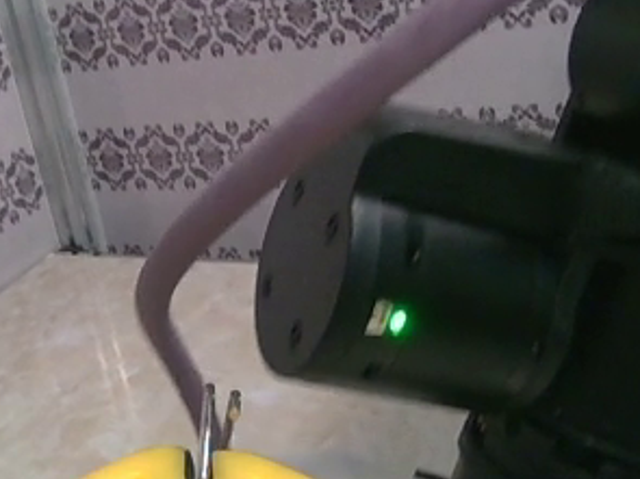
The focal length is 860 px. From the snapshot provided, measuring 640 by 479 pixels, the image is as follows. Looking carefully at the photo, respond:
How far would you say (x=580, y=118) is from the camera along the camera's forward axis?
0.238 m

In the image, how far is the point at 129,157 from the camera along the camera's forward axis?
87.7 cm

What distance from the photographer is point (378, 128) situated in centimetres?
18.6

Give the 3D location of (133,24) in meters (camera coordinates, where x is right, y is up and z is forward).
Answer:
(-0.181, 0.210, 0.807)

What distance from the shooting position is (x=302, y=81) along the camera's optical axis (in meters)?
0.772

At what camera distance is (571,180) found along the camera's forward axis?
19.8 cm

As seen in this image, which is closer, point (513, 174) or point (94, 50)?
point (513, 174)

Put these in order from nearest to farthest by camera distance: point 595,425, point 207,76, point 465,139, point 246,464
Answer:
1. point 246,464
2. point 465,139
3. point 595,425
4. point 207,76

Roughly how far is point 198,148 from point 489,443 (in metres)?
0.642

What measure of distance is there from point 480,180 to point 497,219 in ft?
0.034

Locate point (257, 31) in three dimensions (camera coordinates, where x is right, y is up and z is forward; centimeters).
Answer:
(-5.7, 18.9, 76.7)

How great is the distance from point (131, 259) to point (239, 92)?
0.190 meters

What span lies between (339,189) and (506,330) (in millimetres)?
47

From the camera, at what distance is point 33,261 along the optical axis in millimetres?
882

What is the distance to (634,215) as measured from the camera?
0.641 ft

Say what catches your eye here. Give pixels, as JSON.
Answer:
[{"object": "keyring", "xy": [211, 423]}]

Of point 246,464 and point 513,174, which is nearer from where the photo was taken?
point 246,464

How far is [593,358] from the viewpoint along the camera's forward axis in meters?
0.214
